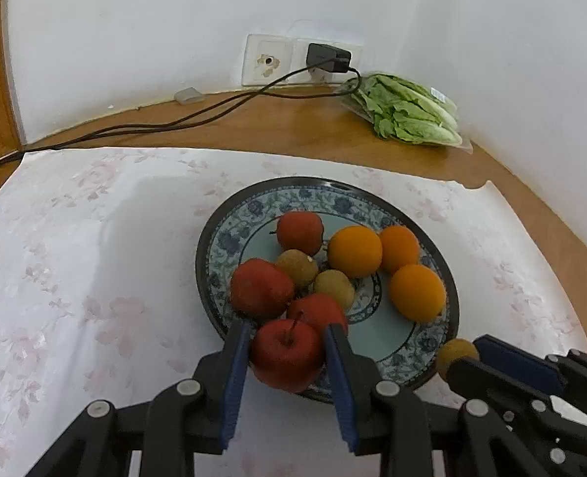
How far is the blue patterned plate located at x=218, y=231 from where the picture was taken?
Depth: 18.8 centimetres.
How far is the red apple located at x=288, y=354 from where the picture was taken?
Depth: 10.8 centimetres.
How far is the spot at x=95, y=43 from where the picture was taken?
Depth: 24.3 centimetres.
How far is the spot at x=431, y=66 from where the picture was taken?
Depth: 55.5 centimetres.
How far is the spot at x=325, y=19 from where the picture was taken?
Depth: 42.6 centimetres.
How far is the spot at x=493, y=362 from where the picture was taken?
Depth: 12.2 centimetres.
